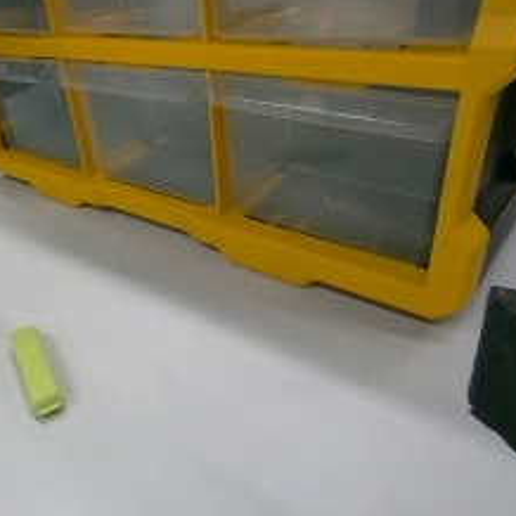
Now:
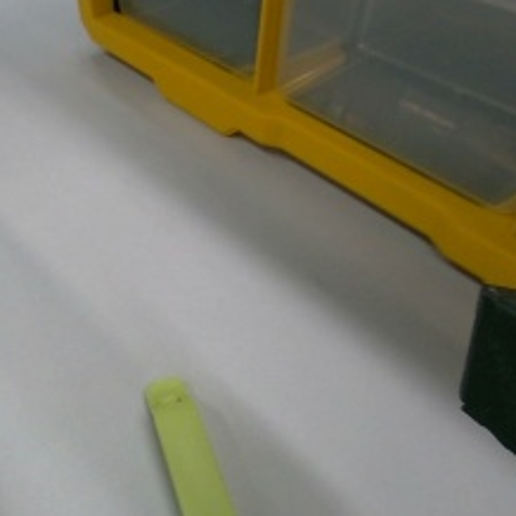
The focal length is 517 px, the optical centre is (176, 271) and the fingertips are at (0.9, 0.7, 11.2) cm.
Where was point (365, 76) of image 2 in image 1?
[162, 157]
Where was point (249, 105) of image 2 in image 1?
[84, 183]
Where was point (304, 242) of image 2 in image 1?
[121, 253]
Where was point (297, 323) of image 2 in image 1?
[110, 291]
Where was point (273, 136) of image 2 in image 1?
[100, 198]
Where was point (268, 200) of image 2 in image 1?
[101, 235]
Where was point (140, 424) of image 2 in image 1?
[7, 354]
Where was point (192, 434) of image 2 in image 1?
[34, 348]
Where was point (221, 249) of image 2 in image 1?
[68, 265]
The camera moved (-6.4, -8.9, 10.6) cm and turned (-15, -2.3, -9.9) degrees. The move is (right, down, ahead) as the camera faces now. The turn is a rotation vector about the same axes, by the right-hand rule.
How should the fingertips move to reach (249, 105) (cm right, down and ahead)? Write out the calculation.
Same point in image 1: (84, 183)
Lens distortion: small
Corrected for the turn = (84, 183) rotated by (15, 2.3, 9.9) degrees = (128, 21)
Disparity in x = 128 - 249 = -121 px
Pixels from centre = 128 - 176 = -48 px
Depth = (focal length * move right - pixels from centre * move ahead) / disparity = (517 * (-6.4) - (-48) * 10.6) / (-121) = (-3308.8 - (-508.8)) / (-121) = -2800 / (-121) = 23.1 cm
Right of the camera = (x - centre x) * depth / focal length = (249 - 176) * 23.1 / 517 = 3.3 cm
Down from the camera = (y - centre y) * depth / focal length = (105 - 271) * 23.1 / 517 = -7.4 cm
From the fingertips = (right, down, depth) - fingertips = (3.3, -7.4, 23.1) - (0.9, 0.7, 11.2) = (2.4, -8.1, 11.9) cm
Would closing now pinch that exact spot? no
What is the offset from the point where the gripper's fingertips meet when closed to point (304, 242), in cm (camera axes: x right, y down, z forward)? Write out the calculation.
Same point in image 1: (121, 253)
Lens distortion: small
Corrected for the turn = (121, 253) rotated by (15, 2.3, 9.9) degrees = (156, 106)
Disparity in x = 156 - 304 = -148 px
Pixels from centre = 156 - 176 = -20 px
Depth = (focal length * move right - pixels from centre * move ahead) / disparity = (517 * (-6.4) - (-20) * 10.6) / (-148) = (-3308.8 - (-212)) / (-148) = -3096.8 / (-148) = 20.9 cm
Right of the camera = (x - centre x) * depth / focal length = (304 - 176) * 20.9 / 517 = 5.2 cm
Down from the camera = (y - centre y) * depth / focal length = (242 - 271) * 20.9 / 517 = -1.2 cm
From the fingertips = (right, down, depth) - fingertips = (5.2, -1.2, 20.9) - (0.9, 0.7, 11.2) = (4.3, -1.9, 9.7) cm
Would closing now pinch that exact spot? no
